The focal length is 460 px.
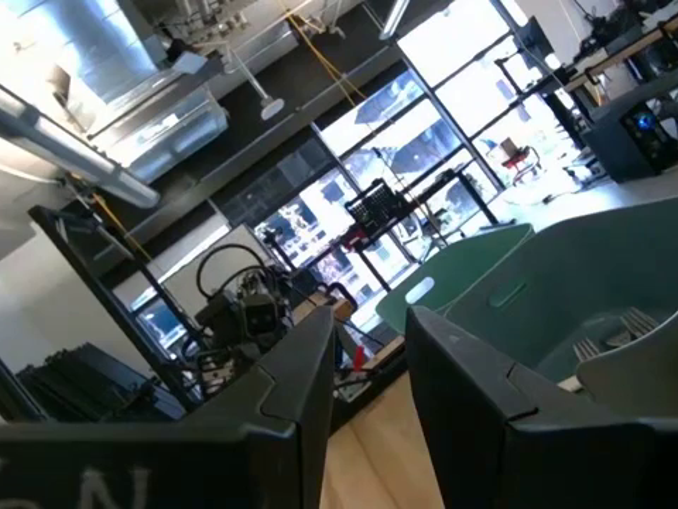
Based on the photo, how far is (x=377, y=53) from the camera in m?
4.501

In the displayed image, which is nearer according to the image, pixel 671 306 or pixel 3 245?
pixel 671 306

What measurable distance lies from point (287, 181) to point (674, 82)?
3.053 m

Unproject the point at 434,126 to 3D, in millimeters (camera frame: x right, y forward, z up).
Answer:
(958, 4636, 1284)

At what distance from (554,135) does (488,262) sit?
14.532ft

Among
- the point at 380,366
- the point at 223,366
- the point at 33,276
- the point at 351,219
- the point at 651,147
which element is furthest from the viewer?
the point at 351,219

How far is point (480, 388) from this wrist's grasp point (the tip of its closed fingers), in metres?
0.042

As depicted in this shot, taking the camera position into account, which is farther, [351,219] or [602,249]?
[351,219]

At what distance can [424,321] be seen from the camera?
0.096 m

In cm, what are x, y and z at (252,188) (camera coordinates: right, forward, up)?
(-82.5, 439.7, 62.5)

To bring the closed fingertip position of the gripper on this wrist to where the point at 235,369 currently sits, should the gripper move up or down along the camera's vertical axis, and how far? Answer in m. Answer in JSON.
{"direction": "down", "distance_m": 0.120}

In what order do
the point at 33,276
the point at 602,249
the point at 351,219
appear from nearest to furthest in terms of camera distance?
1. the point at 602,249
2. the point at 33,276
3. the point at 351,219

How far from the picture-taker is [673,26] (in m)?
2.572

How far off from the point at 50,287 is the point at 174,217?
121.0 cm

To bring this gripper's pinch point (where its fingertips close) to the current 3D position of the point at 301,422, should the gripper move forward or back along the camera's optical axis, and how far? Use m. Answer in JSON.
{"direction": "back", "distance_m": 0.050}

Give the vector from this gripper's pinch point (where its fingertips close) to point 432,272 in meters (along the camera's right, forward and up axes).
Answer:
(0.154, 0.702, -0.013)

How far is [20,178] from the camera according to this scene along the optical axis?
3.288 meters

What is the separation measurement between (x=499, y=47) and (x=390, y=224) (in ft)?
7.021

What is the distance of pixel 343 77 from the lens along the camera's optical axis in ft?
14.672

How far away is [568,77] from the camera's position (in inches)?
142.15

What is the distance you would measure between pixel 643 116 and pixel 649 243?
132.92 inches

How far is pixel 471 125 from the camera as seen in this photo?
461.9cm

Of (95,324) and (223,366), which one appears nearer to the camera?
(223,366)

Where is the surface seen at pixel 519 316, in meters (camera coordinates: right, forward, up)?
(0.199, 0.510, -0.068)

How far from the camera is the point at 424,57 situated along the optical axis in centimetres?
460.7

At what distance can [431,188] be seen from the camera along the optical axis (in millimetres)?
4597

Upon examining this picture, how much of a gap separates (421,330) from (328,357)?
2.2 centimetres
